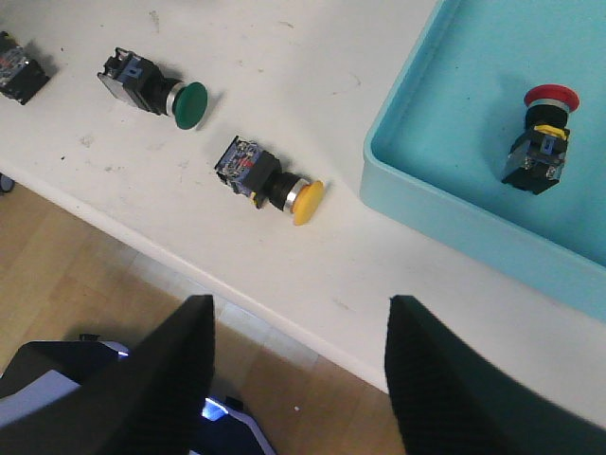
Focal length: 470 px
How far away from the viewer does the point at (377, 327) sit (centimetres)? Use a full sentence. The depth of the point at (377, 327) is 34.5 centimetres.
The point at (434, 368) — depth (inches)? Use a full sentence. In this image, the depth of the point at (434, 368) is roughly 3.3 inches.
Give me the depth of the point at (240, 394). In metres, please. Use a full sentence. The depth of the point at (240, 394) is 1.124 metres.
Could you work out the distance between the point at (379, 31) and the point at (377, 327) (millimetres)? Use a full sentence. The real-world distance between the point at (379, 31) and the point at (377, 327) is approximately 252 millimetres.
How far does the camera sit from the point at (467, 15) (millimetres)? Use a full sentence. The estimated depth of the point at (467, 15) from the camera is 411 millimetres.
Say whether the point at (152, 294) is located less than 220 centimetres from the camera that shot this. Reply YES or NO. YES.
